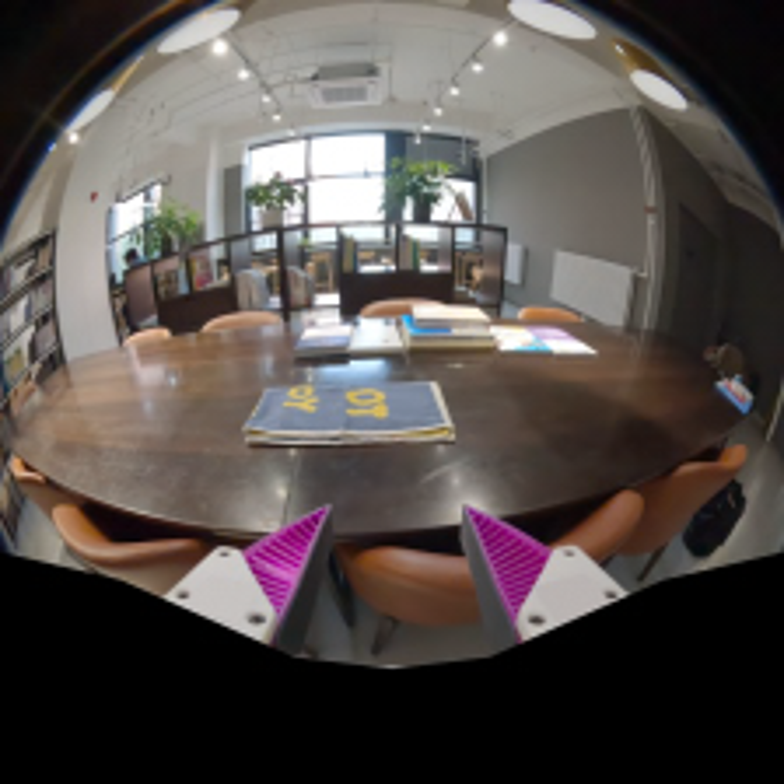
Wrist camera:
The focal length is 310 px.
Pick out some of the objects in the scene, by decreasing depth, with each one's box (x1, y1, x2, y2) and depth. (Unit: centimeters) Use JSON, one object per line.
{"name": "green potted plant", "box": [245, 172, 304, 228], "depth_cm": 175.1}
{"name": "green potted plant", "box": [382, 158, 455, 224], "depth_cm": 165.4}
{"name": "green potted plant", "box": [133, 200, 200, 259], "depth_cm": 161.6}
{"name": "brown leather chair", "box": [360, 298, 441, 318], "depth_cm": 126.2}
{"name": "brown leather chair", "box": [200, 312, 280, 332], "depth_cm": 119.4}
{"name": "stacked book", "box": [402, 304, 494, 350], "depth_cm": 88.3}
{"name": "stacked book", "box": [242, 382, 455, 444], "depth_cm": 56.5}
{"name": "brown leather chair", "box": [336, 490, 644, 654], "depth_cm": 31.0}

